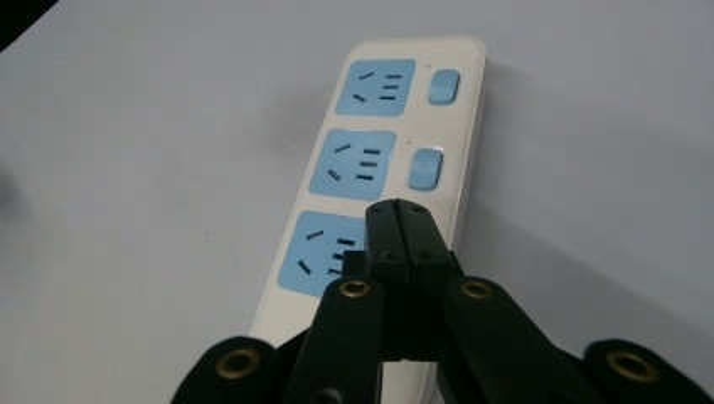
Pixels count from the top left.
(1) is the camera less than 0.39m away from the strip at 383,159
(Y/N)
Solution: Y.
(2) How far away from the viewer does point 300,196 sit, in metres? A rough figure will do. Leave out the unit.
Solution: 0.16
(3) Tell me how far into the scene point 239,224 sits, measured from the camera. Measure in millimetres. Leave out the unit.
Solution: 202
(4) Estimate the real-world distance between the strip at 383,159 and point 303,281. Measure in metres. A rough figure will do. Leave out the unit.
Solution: 0.06
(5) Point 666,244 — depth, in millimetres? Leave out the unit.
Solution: 136
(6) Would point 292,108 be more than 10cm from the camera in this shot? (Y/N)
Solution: Y.
